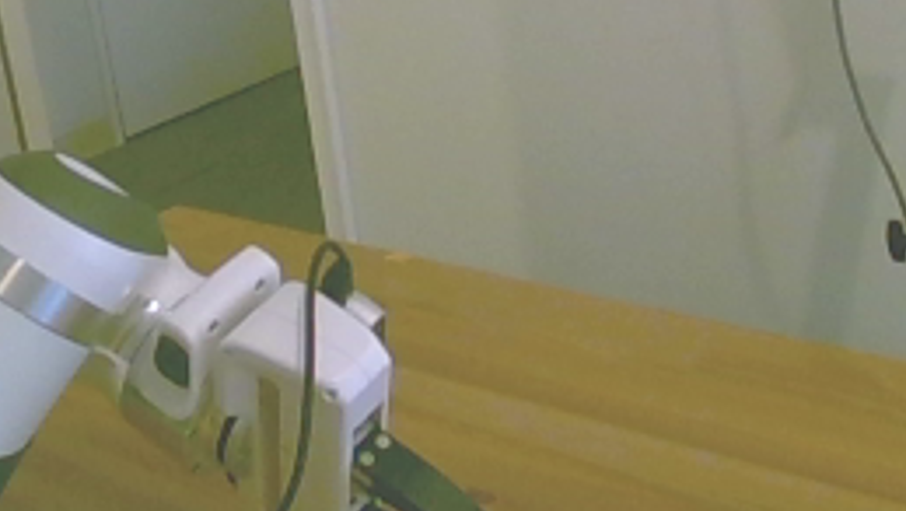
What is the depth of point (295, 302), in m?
0.636
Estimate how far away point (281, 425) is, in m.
0.658
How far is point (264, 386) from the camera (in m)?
0.654
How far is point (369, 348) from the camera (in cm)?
61.7
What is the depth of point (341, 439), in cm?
63.0
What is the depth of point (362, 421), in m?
0.649
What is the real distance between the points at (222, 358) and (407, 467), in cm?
9.9
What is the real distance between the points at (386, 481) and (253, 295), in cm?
10.6
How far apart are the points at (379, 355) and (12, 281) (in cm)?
17.0
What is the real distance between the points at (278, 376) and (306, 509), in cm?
9.9
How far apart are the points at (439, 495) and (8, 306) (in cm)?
21.4
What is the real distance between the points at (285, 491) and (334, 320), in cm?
12.5
